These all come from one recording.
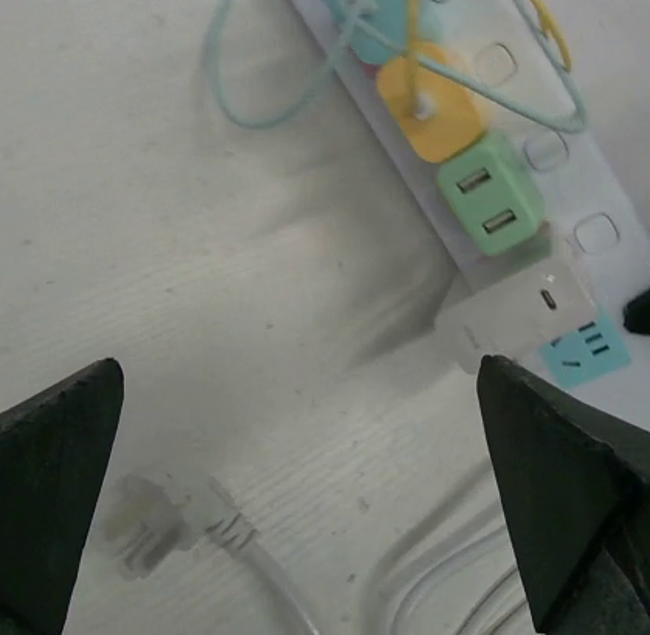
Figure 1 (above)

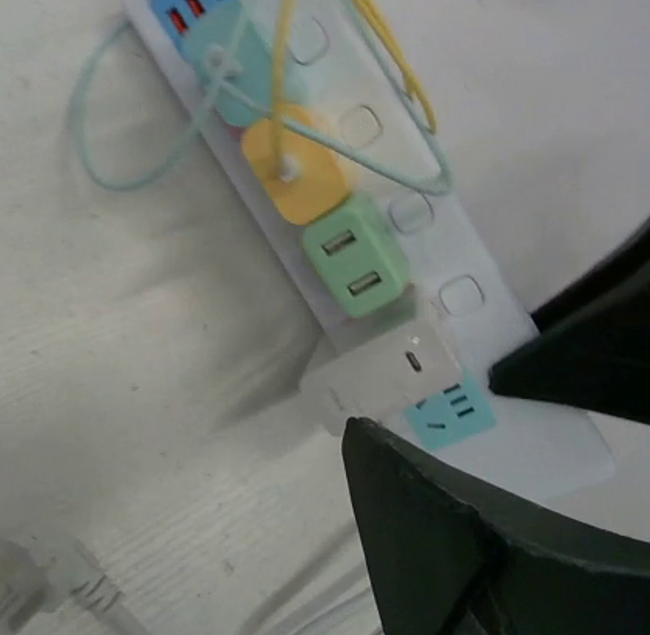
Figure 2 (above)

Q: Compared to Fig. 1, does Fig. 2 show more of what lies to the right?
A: yes
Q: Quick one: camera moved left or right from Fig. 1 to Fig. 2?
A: right
